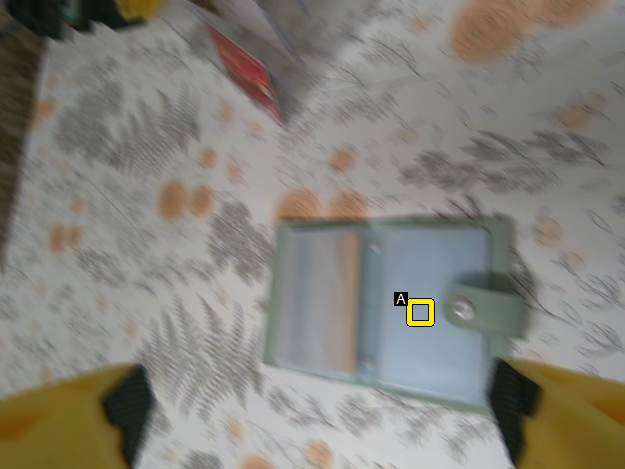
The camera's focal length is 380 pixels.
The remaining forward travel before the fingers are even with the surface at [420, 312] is 10.8 centimetres.
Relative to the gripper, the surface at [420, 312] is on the right.
